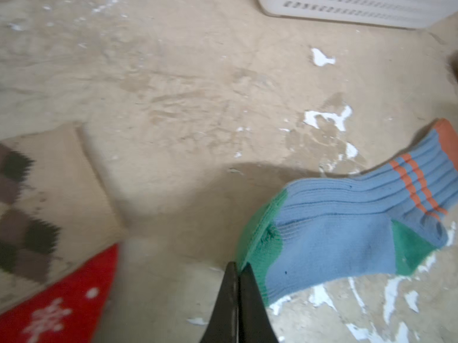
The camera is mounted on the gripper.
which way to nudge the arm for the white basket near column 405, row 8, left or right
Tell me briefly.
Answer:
Right, that's it.
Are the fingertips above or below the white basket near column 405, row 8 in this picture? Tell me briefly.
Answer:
The fingertips appear below the white basket near column 405, row 8 in the picture.
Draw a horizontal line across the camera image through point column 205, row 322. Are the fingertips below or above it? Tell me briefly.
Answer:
The fingertips appear above point column 205, row 322 in the camera image.
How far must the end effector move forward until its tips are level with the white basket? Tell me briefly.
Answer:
The white basket: 20.9cm.
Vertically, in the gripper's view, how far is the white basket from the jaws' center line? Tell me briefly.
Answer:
The white basket is 13.3cm up.
